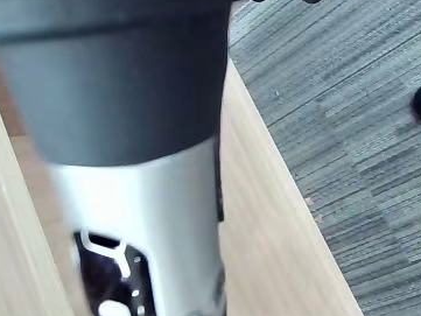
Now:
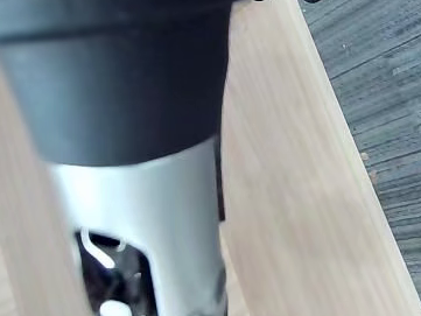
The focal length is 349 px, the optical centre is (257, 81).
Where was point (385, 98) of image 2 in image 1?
[322, 141]
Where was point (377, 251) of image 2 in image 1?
[331, 302]
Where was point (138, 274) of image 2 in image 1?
on the gripper
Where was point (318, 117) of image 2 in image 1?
[260, 167]
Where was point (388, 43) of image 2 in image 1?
[318, 88]
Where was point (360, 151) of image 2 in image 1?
[304, 196]
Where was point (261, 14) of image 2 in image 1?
hidden
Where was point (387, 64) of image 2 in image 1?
[320, 108]
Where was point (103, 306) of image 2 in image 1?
on the gripper
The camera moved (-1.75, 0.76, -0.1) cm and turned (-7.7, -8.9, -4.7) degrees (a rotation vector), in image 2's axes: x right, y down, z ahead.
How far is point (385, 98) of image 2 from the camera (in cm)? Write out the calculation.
In image 1: (322, 141)
Lens distortion: small
Corrected for the turn = (322, 141) rotated by (7.7, 8.9, 4.7) degrees = (375, 102)
Parallax in x = 375 − 385 = -10 px
Pixels from centre = 375 − 257 = 118 px
Depth = (focal length × move right − pixels from centre × move ahead) / parallax = (349 × (-1.75) − 118 × (-0.1)) / (-10) = (-610.75 − (-11.8)) / (-10) = -598.95 / (-10) = 59.9 cm
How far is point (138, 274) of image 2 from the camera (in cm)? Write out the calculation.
In image 1: it moves with the camera, so can't triangulate
Depth ≈ 5.9 cm
